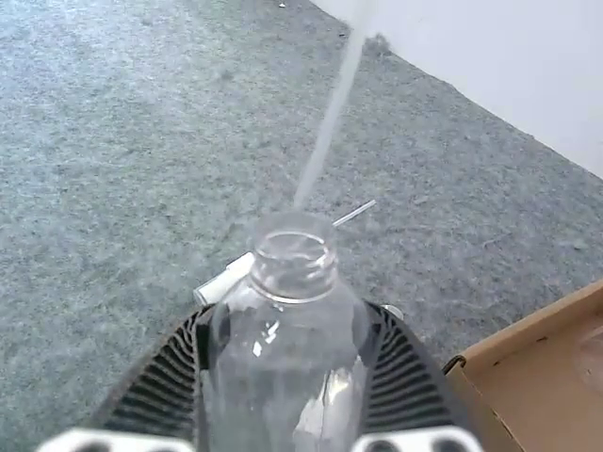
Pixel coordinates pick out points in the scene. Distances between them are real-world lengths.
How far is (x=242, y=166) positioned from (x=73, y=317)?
0.476 ft

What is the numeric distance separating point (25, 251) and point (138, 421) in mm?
214

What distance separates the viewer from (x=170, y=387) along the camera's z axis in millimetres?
91

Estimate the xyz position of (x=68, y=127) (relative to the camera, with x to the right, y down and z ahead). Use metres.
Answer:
(-0.176, -0.072, 0.311)

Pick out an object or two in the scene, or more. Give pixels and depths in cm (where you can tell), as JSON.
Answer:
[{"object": "uncapped bottle", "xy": [282, 282]}, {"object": "dip tube", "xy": [330, 114], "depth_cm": 35.8}]

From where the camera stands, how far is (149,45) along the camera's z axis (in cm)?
38.5

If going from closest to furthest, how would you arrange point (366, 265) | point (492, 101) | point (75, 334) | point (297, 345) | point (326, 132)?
point (297, 345), point (75, 334), point (366, 265), point (326, 132), point (492, 101)

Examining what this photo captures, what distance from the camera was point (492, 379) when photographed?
9.23 inches

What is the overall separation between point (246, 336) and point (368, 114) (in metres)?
0.287

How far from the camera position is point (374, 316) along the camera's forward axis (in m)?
0.117

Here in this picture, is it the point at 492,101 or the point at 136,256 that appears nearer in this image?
the point at 136,256

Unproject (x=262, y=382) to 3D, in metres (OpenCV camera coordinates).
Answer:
(-0.013, 0.043, 0.116)

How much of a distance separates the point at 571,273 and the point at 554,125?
16.3cm

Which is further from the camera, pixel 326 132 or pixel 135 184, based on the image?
pixel 326 132

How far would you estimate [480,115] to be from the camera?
1.271 feet

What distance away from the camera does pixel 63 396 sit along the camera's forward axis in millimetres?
205

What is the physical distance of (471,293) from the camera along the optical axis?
0.268m

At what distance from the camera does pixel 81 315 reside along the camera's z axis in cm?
22.9
